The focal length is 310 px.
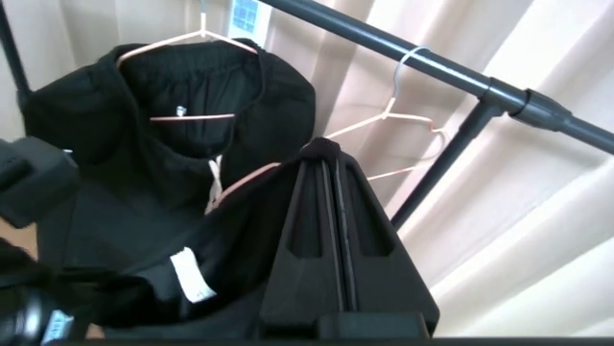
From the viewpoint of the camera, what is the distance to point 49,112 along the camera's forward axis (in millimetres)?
394

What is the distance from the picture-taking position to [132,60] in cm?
40.8

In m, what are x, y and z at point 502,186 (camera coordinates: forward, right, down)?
(0.642, 0.402, 0.026)

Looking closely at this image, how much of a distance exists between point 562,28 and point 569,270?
0.510m

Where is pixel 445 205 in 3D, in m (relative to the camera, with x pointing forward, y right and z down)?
(0.750, 0.332, 0.074)

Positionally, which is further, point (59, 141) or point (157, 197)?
point (157, 197)

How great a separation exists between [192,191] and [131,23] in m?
0.403

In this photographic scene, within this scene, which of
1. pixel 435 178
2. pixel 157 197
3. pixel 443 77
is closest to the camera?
pixel 443 77

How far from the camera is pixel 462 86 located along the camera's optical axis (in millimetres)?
348

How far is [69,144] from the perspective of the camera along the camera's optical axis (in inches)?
16.71

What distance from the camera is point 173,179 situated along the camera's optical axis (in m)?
0.506

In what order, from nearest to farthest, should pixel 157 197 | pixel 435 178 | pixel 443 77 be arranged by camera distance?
pixel 443 77, pixel 435 178, pixel 157 197

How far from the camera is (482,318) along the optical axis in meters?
0.850

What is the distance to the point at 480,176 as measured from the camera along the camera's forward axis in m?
0.669

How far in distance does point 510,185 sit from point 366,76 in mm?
370

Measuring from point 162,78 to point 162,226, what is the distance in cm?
29.6

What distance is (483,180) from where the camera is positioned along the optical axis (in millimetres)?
668

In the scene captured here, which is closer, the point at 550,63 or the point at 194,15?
the point at 550,63

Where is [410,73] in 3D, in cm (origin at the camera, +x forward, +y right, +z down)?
(57.2, 18.9, -18.5)

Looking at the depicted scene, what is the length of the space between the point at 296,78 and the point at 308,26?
105mm

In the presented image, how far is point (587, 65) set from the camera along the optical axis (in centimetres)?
49.4

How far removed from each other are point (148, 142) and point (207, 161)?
8.9 centimetres

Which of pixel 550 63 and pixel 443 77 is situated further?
pixel 550 63
